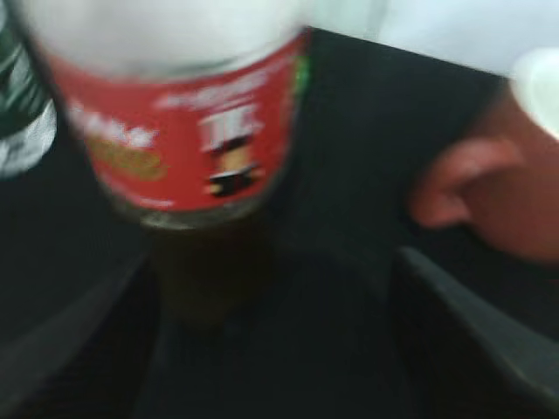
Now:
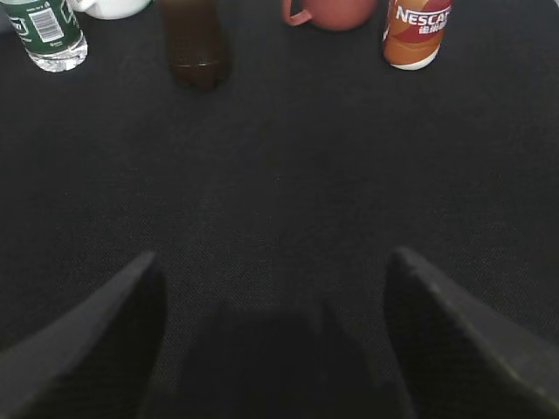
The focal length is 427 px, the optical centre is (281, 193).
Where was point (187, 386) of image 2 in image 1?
out of view
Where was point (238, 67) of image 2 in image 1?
[280, 302]
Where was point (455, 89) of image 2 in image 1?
out of view
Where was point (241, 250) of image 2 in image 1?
out of view
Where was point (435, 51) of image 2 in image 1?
out of view
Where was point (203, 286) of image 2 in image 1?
out of view
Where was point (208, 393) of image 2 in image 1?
out of view
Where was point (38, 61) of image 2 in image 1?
out of view
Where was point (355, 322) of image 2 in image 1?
out of view
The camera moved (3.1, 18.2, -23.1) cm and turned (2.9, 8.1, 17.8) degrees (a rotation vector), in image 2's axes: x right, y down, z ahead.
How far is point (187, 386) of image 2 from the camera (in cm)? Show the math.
Same point in image 1: out of view, so can't triangulate
Estimated depth ≈ 25.2 cm
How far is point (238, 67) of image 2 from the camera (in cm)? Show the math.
Same point in image 1: (280, 302)
Lens distortion: small
Without the rotation = (280, 302) rotated by (-2.9, -8.1, -17.8) degrees = (257, 330)
Disparity in y = 330 - 67 = 263 px
Pixels from centre = 330 - 193 = 137 px
Depth = (focal length × move down - pixels from centre × move ahead) / disparity = (427 × 18.2 - 137 × (-23.1)) / 263 = (7771.4 - (-3164.7)) / 263 = 10936.1 / 263 = 41.6 cm
